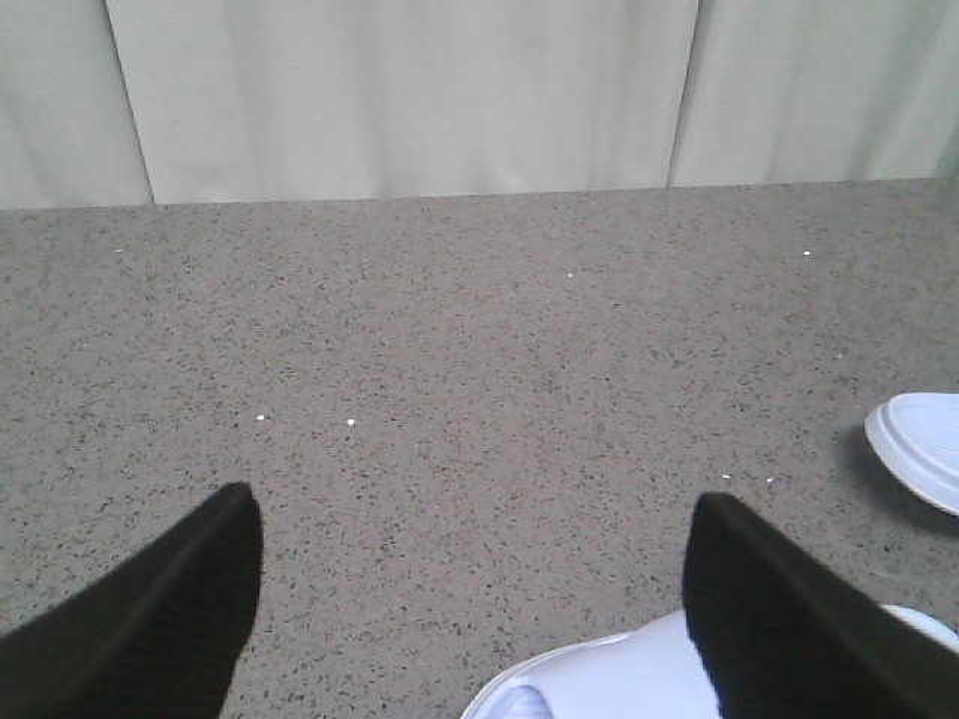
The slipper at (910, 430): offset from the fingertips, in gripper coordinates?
238 millimeters right, 122 millimeters down, 260 millimeters forward

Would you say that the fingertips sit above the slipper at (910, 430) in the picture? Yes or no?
no

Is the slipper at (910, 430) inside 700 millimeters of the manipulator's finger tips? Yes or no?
yes

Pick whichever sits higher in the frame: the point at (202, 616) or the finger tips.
the finger tips

